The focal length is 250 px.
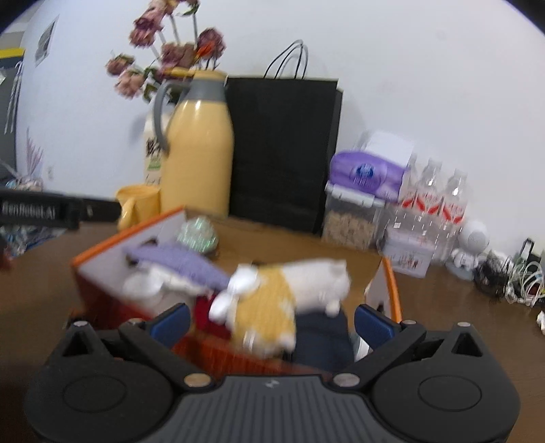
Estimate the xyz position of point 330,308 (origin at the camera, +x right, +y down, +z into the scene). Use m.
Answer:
(0.057, 0.062, 0.243)

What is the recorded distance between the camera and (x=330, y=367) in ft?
0.636

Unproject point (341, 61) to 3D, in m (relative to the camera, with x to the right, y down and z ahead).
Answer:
(0.154, -0.419, 0.448)

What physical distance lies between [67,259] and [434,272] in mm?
714

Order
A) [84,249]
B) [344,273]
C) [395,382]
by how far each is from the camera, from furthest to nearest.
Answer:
[84,249], [344,273], [395,382]

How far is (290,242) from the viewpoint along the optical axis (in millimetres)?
366

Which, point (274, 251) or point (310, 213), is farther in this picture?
point (310, 213)

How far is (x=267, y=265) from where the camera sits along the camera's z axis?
39.4 centimetres

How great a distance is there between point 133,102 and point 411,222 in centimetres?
94.0

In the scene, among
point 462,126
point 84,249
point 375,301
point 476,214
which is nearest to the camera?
point 375,301

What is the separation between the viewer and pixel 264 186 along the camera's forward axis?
1.698 feet

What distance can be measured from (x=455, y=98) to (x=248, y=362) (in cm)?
62.7

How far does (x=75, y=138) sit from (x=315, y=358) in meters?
1.366

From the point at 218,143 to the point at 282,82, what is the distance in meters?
0.187

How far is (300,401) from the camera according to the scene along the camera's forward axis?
0.049 meters

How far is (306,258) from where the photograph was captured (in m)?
0.368

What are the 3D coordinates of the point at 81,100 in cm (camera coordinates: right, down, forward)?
(-89.9, -68.2, 78.1)

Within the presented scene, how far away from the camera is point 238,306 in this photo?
0.677 feet

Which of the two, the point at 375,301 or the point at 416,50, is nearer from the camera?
the point at 375,301

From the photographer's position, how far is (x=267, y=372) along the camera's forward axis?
156 mm

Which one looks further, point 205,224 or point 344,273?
point 205,224

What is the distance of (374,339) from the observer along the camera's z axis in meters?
0.106

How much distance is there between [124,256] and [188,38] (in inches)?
27.01
